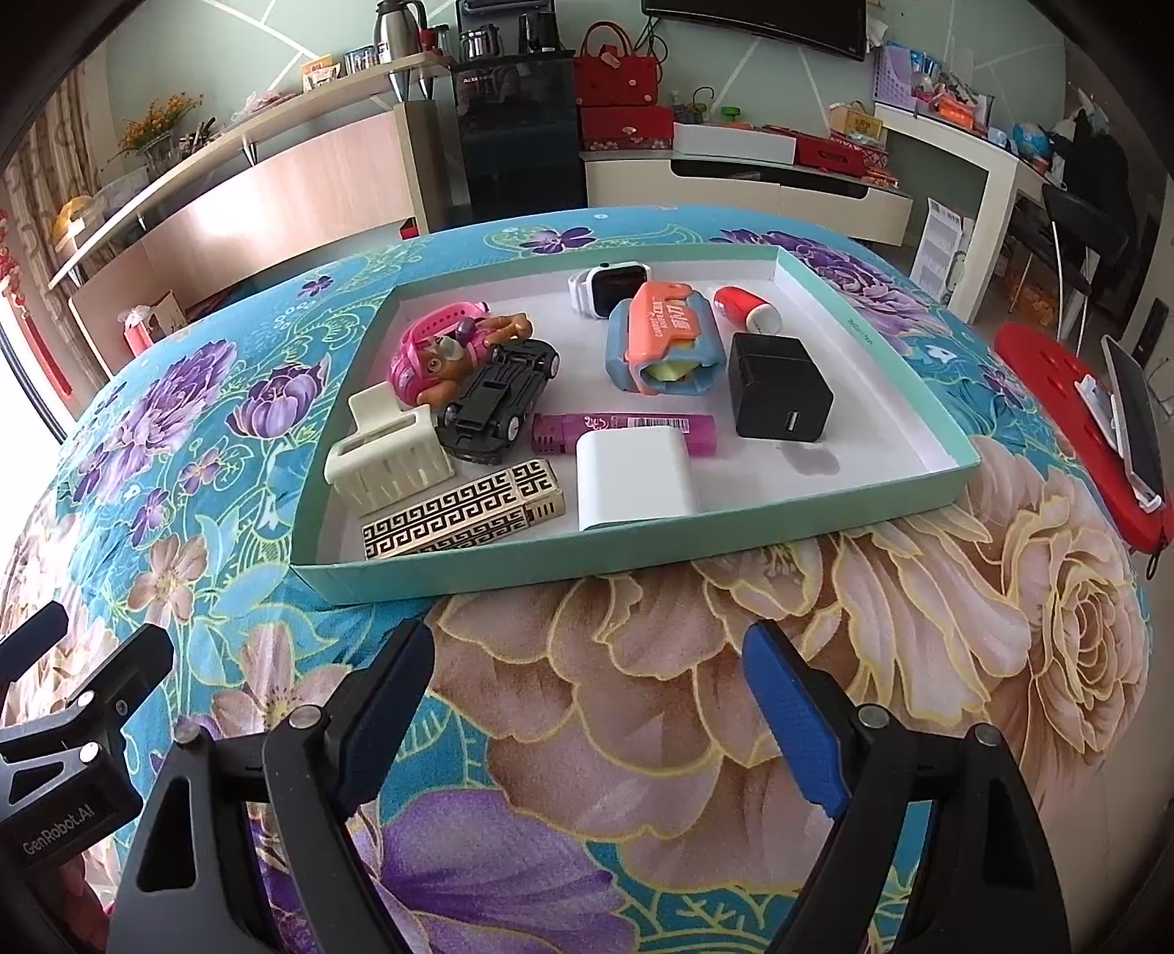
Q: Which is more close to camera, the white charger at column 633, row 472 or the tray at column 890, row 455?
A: Between the white charger at column 633, row 472 and the tray at column 890, row 455, the one closer to the camera is the white charger.
